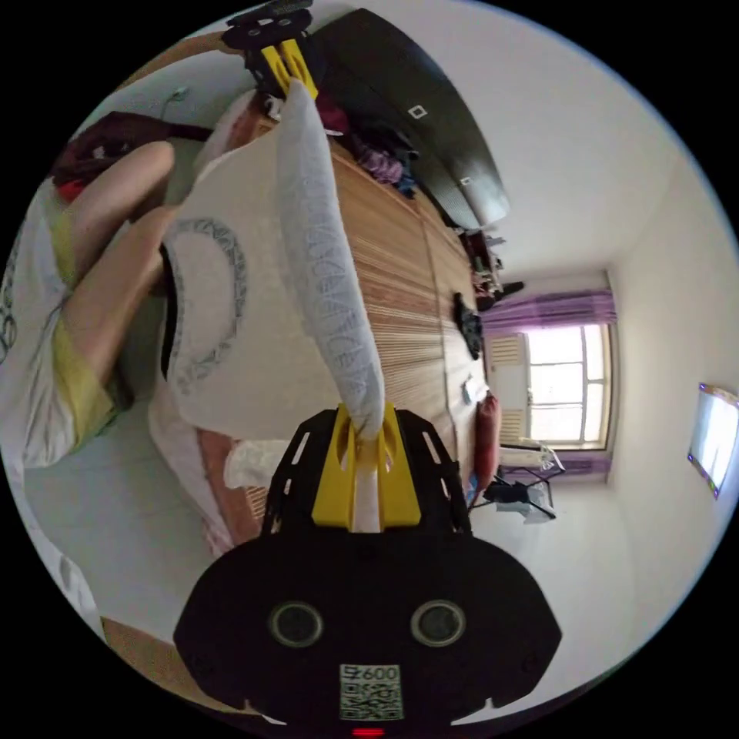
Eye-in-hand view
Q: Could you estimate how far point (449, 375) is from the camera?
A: Approximately 1.6 metres.
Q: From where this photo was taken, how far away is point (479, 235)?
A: Approximately 2.7 metres.
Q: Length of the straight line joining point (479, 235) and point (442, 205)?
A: Approximately 1.1 metres.
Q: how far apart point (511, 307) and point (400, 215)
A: Approximately 5.4 metres.
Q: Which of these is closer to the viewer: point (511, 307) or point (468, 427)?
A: Point (468, 427).
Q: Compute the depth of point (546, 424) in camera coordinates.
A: Approximately 5.1 metres.
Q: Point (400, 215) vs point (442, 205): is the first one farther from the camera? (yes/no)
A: No.
